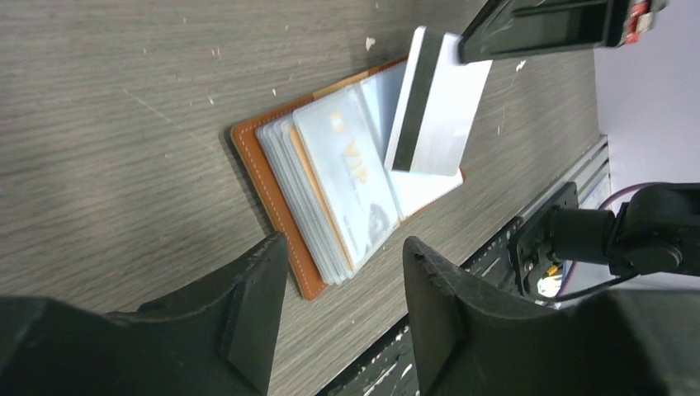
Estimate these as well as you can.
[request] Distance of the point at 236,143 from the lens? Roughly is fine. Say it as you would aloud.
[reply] One hundred sixty-seven millimetres.
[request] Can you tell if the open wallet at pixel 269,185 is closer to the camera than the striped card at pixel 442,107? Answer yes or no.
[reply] Yes.
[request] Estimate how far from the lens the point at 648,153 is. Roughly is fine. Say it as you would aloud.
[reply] Five hundred eighty-seven millimetres.
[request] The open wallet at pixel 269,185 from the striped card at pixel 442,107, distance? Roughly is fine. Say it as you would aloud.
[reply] One hundred nineteen millimetres.
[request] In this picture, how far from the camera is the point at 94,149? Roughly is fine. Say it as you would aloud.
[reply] One hundred thirty-five millimetres.
